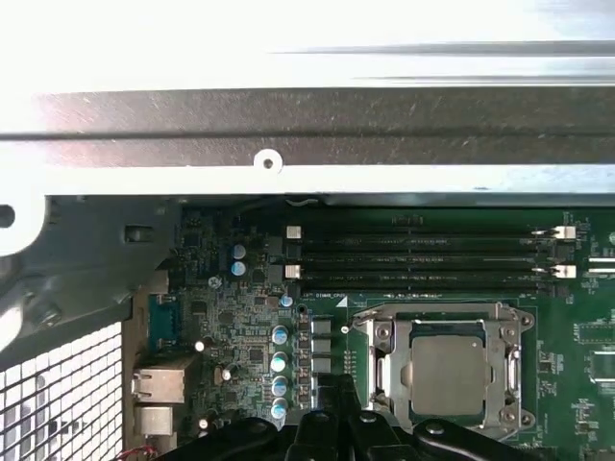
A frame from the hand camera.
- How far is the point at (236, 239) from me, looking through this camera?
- I'd estimate 0.217 m.
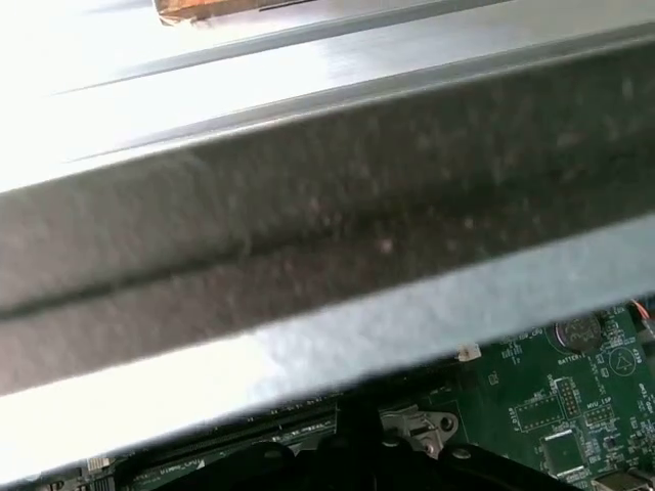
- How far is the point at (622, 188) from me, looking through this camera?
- I'd estimate 0.030 m.
